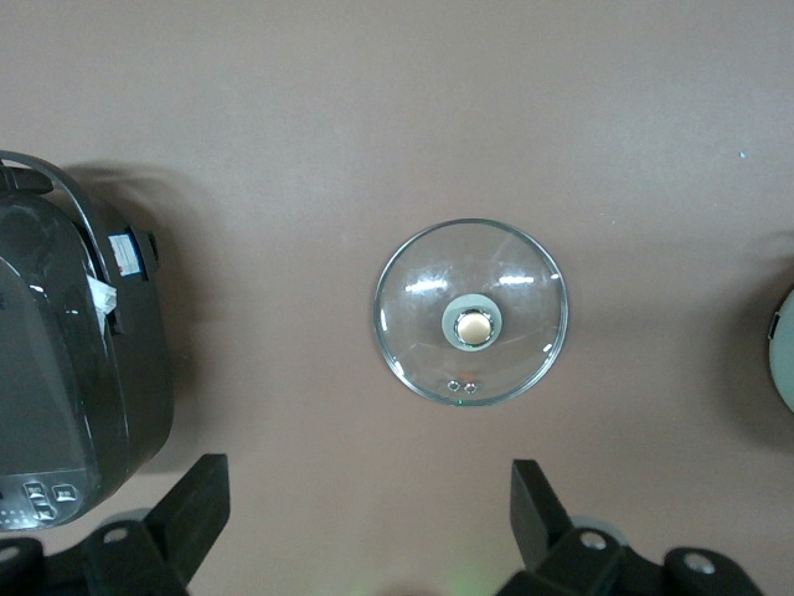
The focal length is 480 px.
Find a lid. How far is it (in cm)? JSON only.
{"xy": [473, 298], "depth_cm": 57.0}
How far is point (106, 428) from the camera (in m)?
0.479
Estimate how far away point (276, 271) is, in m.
0.610
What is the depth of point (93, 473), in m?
0.475
